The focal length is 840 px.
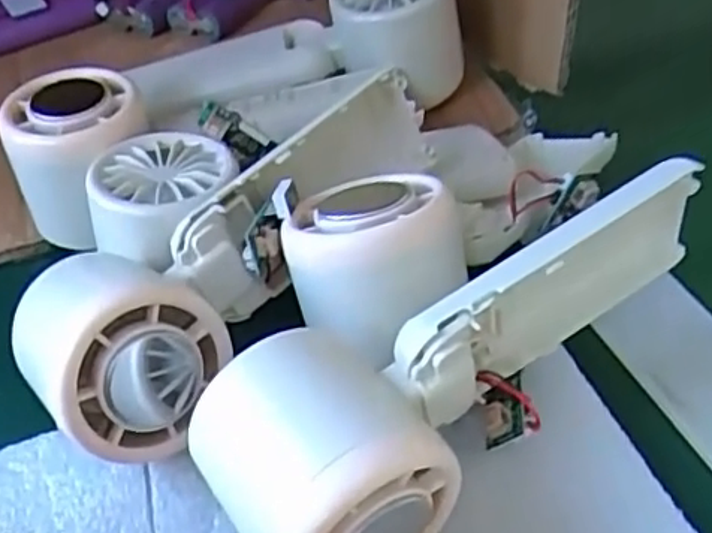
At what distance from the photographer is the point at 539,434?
0.826ft

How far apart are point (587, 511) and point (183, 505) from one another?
0.118 m

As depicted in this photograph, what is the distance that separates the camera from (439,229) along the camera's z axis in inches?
10.11

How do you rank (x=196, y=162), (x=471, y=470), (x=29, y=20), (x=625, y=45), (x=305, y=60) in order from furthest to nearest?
(x=625, y=45) > (x=29, y=20) > (x=305, y=60) > (x=196, y=162) > (x=471, y=470)

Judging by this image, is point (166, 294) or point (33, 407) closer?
point (166, 294)

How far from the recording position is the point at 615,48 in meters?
0.774

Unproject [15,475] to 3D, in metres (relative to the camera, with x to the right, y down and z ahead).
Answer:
(-0.110, 0.067, 0.262)

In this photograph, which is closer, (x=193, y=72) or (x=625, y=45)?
(x=193, y=72)

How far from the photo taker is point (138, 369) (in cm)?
26.0

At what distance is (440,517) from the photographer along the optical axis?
0.226 m

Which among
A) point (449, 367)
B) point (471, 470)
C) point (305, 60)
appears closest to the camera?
point (449, 367)

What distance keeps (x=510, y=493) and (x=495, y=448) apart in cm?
1.6

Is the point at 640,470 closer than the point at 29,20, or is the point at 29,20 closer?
the point at 640,470

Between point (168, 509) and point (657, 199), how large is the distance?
17.1 cm

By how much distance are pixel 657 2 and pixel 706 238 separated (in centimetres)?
56.4

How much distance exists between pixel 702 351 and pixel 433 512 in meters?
0.129

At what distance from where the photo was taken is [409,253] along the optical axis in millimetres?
253

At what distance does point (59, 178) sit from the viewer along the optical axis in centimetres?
30.4

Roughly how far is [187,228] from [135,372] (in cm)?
4.9

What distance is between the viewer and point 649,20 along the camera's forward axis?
2.518ft

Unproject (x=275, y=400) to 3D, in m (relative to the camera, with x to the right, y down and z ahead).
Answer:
(-0.022, 0.037, 0.229)

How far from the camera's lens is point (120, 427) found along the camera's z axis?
0.791 feet

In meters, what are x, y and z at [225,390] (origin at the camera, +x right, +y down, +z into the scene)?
(-0.035, 0.033, 0.224)
